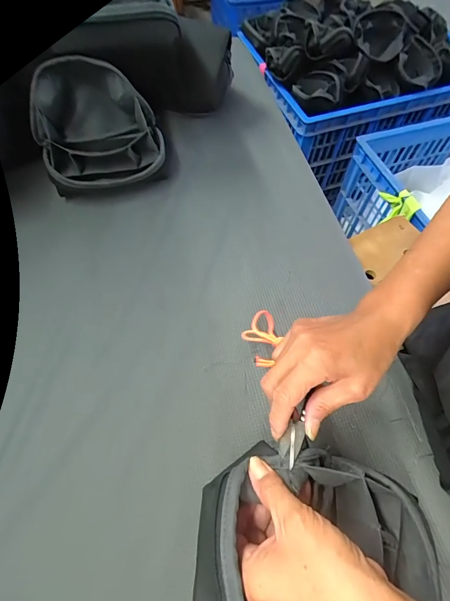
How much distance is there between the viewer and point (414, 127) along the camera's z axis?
1034 mm

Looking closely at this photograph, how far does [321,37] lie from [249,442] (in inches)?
48.61

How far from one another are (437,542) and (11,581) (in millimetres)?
371

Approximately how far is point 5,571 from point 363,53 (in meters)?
1.418

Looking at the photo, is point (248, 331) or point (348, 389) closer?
point (348, 389)

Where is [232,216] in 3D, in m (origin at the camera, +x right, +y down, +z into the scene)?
(0.010, -0.121, 0.469)

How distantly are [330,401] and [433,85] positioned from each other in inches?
51.97

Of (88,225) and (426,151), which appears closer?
(88,225)

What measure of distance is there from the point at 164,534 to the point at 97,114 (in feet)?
1.795

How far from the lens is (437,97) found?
3.728 feet

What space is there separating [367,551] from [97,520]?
241 mm

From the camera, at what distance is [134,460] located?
34.9 centimetres

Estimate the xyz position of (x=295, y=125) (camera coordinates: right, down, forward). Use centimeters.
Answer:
(24.2, -59.8, 111.1)

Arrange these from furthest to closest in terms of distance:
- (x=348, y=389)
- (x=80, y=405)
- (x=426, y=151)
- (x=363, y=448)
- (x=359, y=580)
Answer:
(x=426, y=151)
(x=80, y=405)
(x=363, y=448)
(x=348, y=389)
(x=359, y=580)

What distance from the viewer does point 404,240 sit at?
72.5 cm

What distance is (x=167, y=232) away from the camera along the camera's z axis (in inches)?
18.53

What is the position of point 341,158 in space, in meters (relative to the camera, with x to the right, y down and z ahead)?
(0.454, -0.553, 1.266)

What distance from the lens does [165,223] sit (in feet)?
1.557

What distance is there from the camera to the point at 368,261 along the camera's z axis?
0.708 metres

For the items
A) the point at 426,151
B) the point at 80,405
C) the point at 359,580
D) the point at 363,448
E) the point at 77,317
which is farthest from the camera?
the point at 426,151

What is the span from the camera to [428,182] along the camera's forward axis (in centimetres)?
120.9

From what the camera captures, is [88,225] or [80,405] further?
[88,225]

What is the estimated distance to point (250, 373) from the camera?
0.355 m
